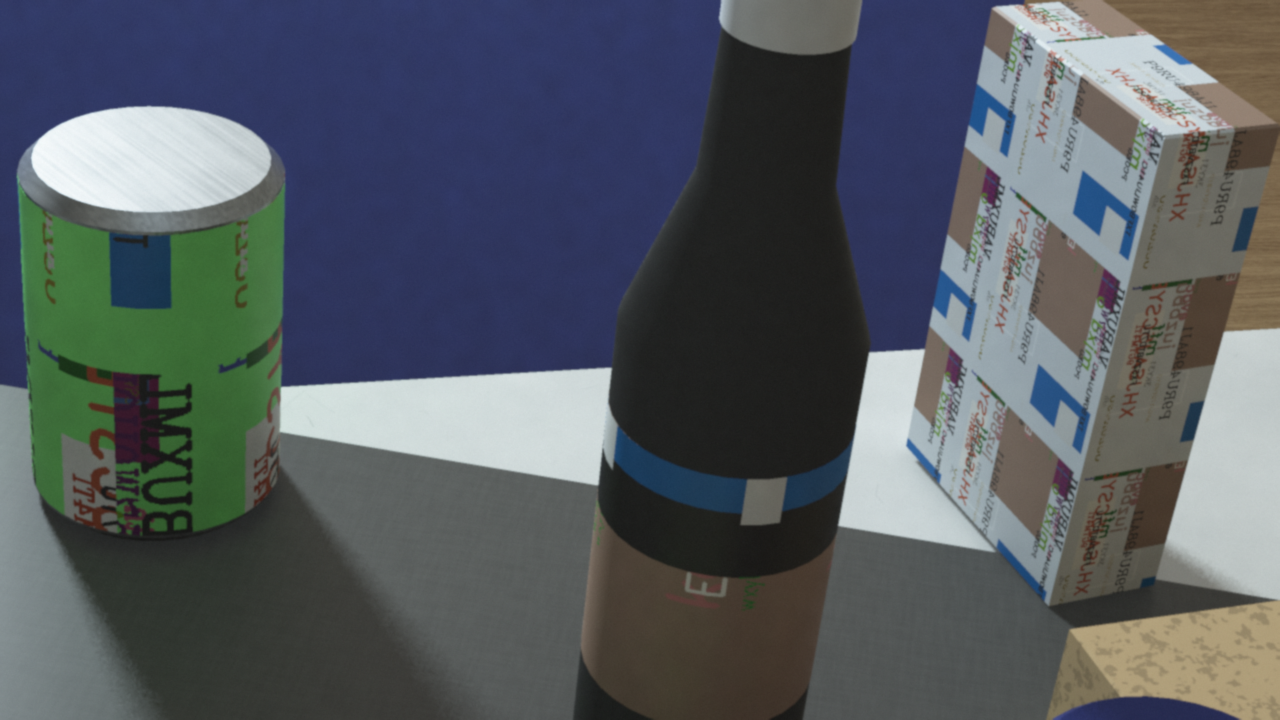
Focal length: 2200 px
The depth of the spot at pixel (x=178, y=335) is 61.2 centimeters.
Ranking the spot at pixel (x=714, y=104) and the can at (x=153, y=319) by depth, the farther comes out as the can at (x=153, y=319).
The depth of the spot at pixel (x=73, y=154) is 61.8 centimeters.
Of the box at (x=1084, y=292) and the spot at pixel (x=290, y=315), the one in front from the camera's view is the box at (x=1084, y=292).
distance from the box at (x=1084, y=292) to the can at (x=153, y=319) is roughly 26.2 centimeters
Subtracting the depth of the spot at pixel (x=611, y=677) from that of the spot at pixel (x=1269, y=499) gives 18.8 centimeters.
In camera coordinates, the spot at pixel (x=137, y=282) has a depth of 60.1 centimeters.
